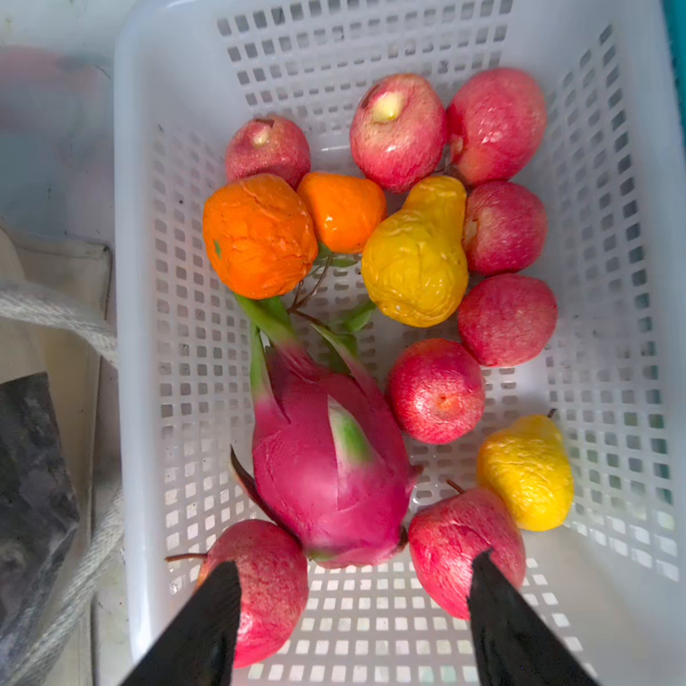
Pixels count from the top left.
Tell the distance of the fingers tips to the orange seen at (256, 222). Give it in m. A rough figure will do. Answer in JSON. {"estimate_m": 0.17}
Left or right of the claw is the white basket seen at (634, 575)? Answer in JSON. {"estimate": "right"}
What is the lateral distance, with direction, from the gripper tips to the yellow fruit seen at (523, 467) in m? A rough figure will do. Answer in JSON. Count right as positive. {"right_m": 0.10}
